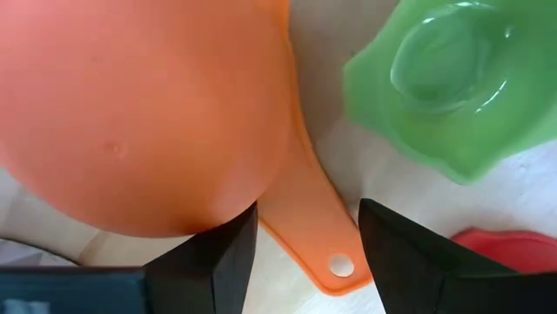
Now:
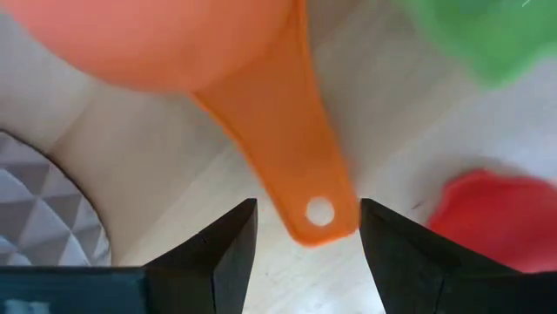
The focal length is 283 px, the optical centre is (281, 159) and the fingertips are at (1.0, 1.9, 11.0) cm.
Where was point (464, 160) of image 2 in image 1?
[460, 222]
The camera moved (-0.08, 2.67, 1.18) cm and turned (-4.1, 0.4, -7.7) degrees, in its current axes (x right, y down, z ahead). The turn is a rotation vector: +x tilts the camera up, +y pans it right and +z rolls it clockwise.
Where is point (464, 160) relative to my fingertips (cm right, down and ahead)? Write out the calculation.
In image 1: (460, 222)
Lens distortion: small
With the camera's turn undone = (460, 222) rotated by (4.1, -0.4, 7.7) degrees = (446, 224)
Parallax in y = 224 - 160 = 64 px
Pixels from centre = 224 - 159 = 65 px
Depth = (focal length * move down - pixels from centre * move ahead) / parallax = (283 * 2.67 - 65 * 1.18) / 64 = (755.61 - 76.7) / 64 = 678.91 / 64 = 10.6 cm
Right of the camera = (x - centre x) * depth / focal length = (464 - 281) * 10.6 / 283 = 6.9 cm
Down from the camera = (y - centre y) * depth / focal length = (160 - 159) * 10.6 / 283 = 0.0 cm
From the fingertips = (right, down, depth) - fingertips = (6.9, 0.0, 10.6) - (1.0, 1.9, 11.0) = (5.9, -1.9, -0.4) cm
Between the fingers? no
